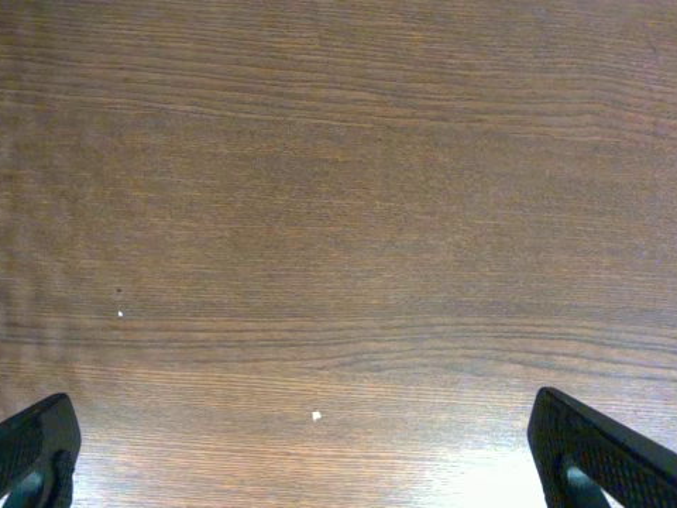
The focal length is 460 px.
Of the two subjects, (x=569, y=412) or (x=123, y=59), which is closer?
(x=569, y=412)

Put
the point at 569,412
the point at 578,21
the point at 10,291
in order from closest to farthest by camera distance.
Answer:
the point at 569,412, the point at 10,291, the point at 578,21

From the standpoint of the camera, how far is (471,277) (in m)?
0.327

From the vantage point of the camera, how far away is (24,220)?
30.0 cm

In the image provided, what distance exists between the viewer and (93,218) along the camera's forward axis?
11.99 inches

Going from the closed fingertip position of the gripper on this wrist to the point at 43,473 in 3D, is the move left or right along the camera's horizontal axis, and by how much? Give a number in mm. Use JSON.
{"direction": "left", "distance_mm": 47}

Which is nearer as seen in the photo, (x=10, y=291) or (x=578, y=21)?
(x=10, y=291)

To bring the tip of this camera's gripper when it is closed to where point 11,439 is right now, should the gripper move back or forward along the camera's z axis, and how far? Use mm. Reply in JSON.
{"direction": "back", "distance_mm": 24}

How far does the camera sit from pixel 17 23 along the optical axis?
11.73 inches

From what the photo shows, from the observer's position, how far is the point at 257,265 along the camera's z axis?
315 mm

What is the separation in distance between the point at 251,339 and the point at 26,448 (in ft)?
0.795

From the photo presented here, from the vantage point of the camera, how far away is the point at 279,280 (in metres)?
0.316

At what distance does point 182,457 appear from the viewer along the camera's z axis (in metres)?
0.313

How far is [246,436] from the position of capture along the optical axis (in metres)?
0.316

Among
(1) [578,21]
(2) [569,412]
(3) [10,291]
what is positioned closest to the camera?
(2) [569,412]

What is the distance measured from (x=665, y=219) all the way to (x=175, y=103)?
0.353m

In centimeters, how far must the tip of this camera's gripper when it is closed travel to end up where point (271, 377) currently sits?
23.2

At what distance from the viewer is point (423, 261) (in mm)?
324

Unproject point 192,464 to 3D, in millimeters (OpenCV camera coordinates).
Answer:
(-103, 148, 313)

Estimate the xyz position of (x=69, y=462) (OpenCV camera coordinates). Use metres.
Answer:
(-0.055, 0.042, 0.089)

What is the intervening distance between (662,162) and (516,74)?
121 millimetres

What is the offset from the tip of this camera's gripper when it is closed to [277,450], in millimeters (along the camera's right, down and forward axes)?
(-36, 104, 223)

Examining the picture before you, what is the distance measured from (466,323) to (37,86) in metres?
0.340

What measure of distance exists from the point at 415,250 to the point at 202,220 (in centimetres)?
14.9

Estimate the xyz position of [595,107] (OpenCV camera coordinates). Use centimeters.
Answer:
(18.0, -10.3, 33.2)

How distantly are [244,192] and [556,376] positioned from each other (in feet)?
0.837
